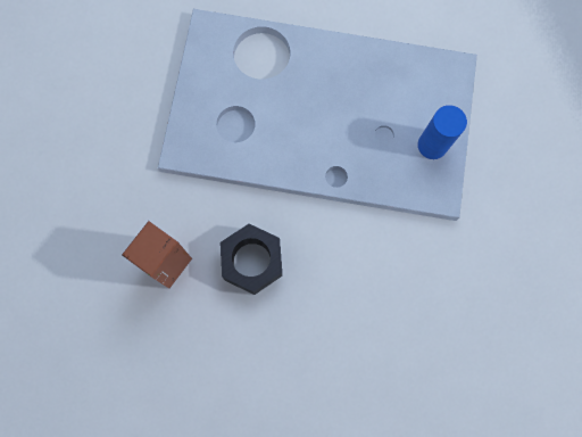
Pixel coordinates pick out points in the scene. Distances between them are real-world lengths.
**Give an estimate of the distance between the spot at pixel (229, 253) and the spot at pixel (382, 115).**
Roughly 14.4 cm

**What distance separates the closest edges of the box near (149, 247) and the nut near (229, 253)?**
Roughly 2.1 cm

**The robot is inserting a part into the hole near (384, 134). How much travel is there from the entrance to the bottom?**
Roughly 0.3 cm

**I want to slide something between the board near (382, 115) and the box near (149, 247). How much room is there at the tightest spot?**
Roughly 4.6 cm

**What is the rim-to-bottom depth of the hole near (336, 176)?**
Roughly 0.8 cm

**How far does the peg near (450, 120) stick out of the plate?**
Roughly 4.5 cm

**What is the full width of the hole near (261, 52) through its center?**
Roughly 4.1 cm

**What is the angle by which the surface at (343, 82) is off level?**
Roughly 0 deg

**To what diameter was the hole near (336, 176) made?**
Roughly 1.5 cm

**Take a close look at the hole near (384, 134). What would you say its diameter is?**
Roughly 1.3 cm

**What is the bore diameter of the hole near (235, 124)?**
Roughly 2.7 cm

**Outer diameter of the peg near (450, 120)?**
Roughly 2.1 cm

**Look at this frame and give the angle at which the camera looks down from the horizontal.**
Roughly 77 deg

